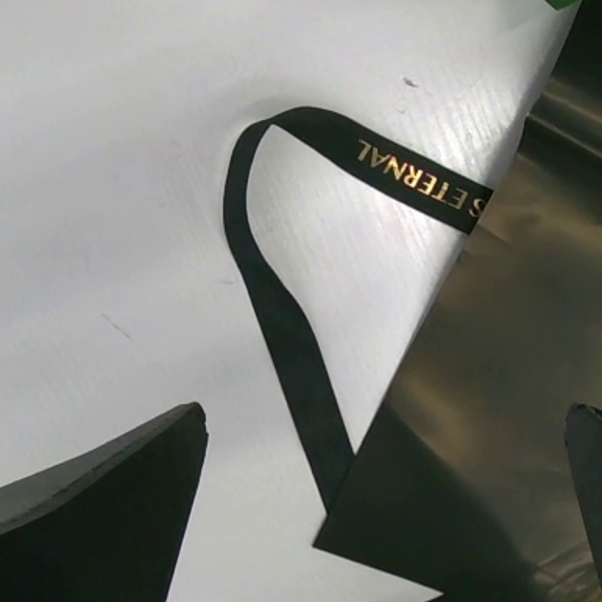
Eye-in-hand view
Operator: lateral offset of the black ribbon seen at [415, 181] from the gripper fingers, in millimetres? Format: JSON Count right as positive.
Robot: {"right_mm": 14}
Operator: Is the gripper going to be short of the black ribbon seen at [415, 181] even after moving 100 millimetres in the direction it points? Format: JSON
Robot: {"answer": true}
